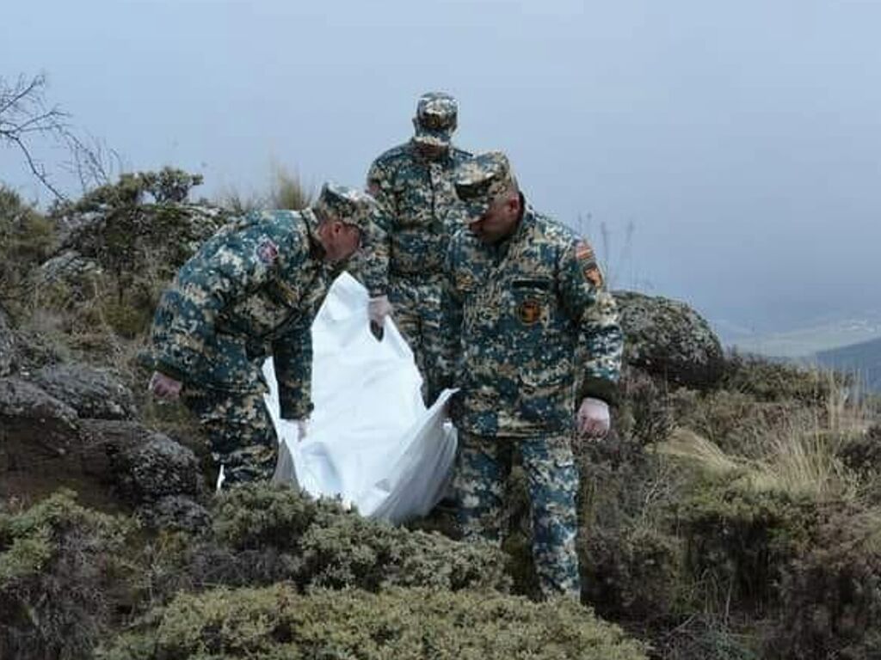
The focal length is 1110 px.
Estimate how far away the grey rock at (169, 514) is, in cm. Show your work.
Edge pixels: (138, 509), (209, 516)
True size ≈ 32.7 cm
Size in pixels = √((209 - 138)² + (516 - 509)²) = 71 px
Distance from the camera = focal length · true size / size in pixels = 1110 · 32.7 / 71 = 511.2 cm
